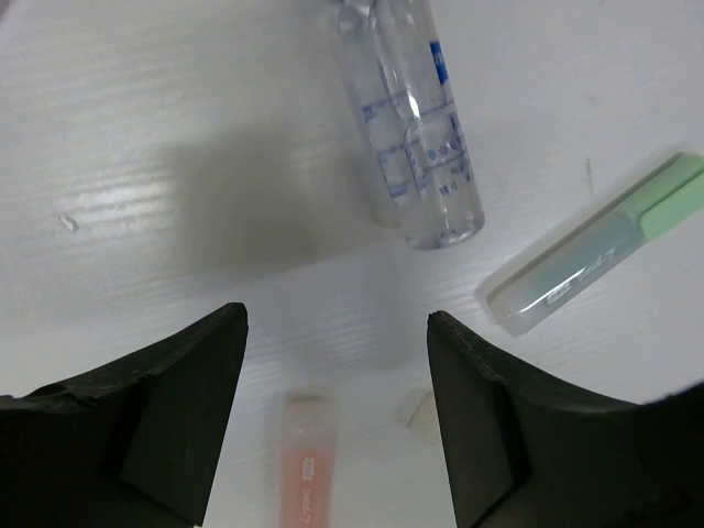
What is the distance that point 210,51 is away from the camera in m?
0.15

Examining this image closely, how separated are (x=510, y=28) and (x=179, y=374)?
17.2 cm

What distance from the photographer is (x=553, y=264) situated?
0.20 metres

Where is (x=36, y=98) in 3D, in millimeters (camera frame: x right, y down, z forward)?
(-105, -56, 142)

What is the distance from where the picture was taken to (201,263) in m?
0.17

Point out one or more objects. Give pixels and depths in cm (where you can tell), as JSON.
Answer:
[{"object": "pink-orange marker", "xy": [306, 462], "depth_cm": 20.5}, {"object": "clear blue-tipped tube", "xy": [413, 132]}]

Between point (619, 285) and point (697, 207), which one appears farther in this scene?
point (619, 285)

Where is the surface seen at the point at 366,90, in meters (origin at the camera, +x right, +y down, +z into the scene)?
(0.006, -0.067, 0.163)

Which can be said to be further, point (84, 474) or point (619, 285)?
point (619, 285)

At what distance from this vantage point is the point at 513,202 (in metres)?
0.19

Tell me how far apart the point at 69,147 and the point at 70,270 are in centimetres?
4.5

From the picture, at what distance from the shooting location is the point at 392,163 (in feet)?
0.55

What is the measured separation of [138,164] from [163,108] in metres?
0.02

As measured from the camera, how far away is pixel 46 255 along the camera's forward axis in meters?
0.16

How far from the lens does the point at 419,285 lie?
7.62 inches

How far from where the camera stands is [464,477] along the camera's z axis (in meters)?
0.10

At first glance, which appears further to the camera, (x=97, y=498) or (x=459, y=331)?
(x=459, y=331)

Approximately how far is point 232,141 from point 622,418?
0.492 ft
